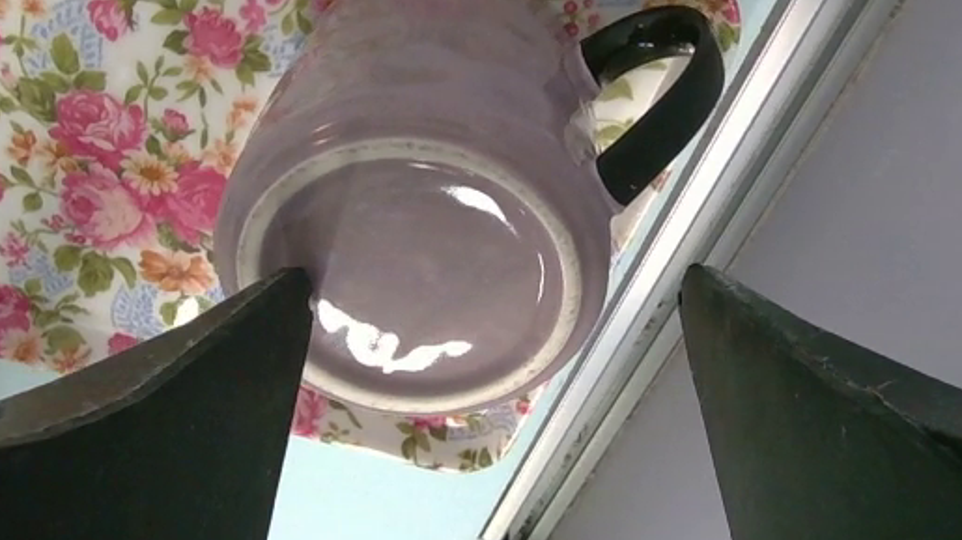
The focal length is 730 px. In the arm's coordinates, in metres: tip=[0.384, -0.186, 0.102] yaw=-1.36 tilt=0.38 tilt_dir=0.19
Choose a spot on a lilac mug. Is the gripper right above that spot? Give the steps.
Lilac mug: pixel (419, 167)
Going straight down, the gripper lands at: (493, 277)
Gap right in the picture ≈ -0.013 m
Gap up in the picture ≈ 0.029 m
Picture right, in the arm's axes = (cos(yaw), sin(yaw)) = (cos(-1.36), sin(-1.36)) = (0.209, -0.978)
Picture up, in the arm's axes = (-sin(yaw), cos(yaw)) = (0.978, 0.209)
Move = gap right · picture right + gap up · picture up = -0.013 · (0.209, -0.978) + 0.029 · (0.978, 0.209) = (0.026, 0.019) m
New position = tip + move = (0.384, -0.186) + (0.026, 0.019) = (0.410, -0.167) m
Length of the move = √(0.026² + 0.019²) = 0.032 m
Lined up (within 0.02 m)? 0.032 ≥ 0.02, so no
